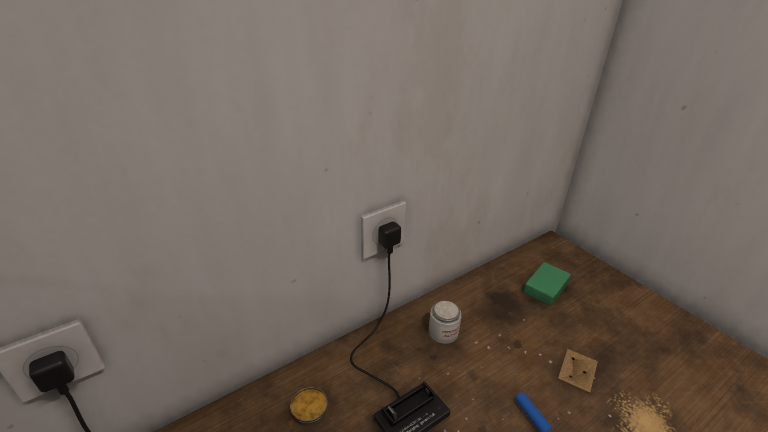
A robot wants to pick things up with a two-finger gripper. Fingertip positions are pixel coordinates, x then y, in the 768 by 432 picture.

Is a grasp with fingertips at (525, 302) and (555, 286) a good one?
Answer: No

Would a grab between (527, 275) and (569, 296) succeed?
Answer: Yes

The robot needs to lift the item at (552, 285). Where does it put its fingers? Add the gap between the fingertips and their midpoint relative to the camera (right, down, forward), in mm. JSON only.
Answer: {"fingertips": [[526, 278], [567, 296]], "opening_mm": 85, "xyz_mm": [329, 145, 896]}

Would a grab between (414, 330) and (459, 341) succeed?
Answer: No

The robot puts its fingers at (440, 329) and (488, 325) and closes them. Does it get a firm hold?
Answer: No

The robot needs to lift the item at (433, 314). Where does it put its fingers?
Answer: [[423, 320], [465, 327]]

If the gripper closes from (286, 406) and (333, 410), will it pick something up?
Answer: Yes

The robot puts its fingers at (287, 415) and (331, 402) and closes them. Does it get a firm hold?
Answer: Yes

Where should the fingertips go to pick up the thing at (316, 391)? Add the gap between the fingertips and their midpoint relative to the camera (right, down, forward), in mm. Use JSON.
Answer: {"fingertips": [[284, 413], [334, 402]], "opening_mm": 77, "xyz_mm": [-113, 293, 673]}

